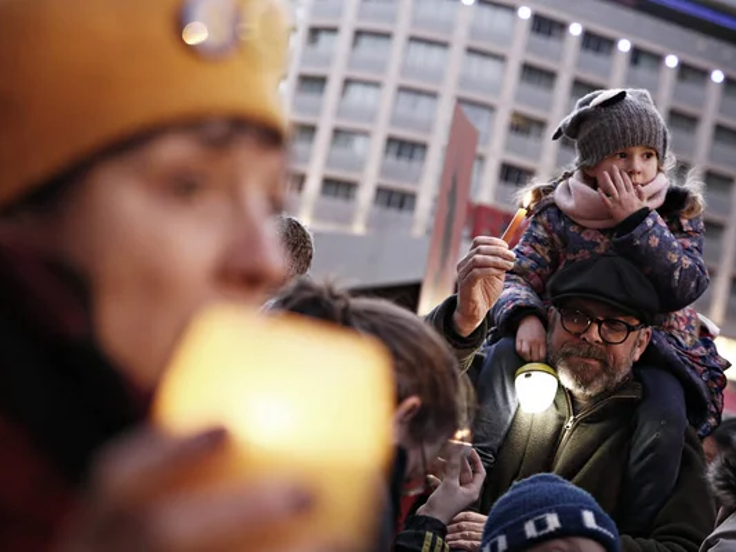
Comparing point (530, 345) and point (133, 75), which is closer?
point (133, 75)

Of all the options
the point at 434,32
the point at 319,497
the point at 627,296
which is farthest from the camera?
the point at 434,32

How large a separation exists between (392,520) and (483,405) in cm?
144

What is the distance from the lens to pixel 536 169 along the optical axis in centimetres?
3380

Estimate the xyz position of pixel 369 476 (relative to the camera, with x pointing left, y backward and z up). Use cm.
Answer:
(0, -68, -14)

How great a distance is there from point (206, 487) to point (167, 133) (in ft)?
0.78

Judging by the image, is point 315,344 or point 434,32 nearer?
point 315,344

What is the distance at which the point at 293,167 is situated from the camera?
2.62 feet

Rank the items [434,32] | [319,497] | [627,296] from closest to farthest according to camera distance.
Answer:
[319,497] → [627,296] → [434,32]

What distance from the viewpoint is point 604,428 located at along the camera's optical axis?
90.7 inches

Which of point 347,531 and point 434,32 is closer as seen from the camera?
point 347,531

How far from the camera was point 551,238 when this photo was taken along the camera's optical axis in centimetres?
254

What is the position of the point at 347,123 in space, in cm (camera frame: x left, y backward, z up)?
(71, -3348, 522)

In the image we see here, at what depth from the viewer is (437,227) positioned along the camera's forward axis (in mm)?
5136

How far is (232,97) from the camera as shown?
683mm

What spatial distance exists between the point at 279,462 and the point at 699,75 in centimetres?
3838

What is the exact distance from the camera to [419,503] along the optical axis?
75.8 inches

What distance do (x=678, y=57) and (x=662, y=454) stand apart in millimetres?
35946

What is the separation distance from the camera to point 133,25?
2.16 ft

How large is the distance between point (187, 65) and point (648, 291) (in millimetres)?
1843

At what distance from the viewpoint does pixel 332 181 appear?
111 feet

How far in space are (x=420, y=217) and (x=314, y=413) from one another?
32145 millimetres

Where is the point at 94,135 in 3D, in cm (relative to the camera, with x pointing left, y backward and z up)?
(18, -64, 9)
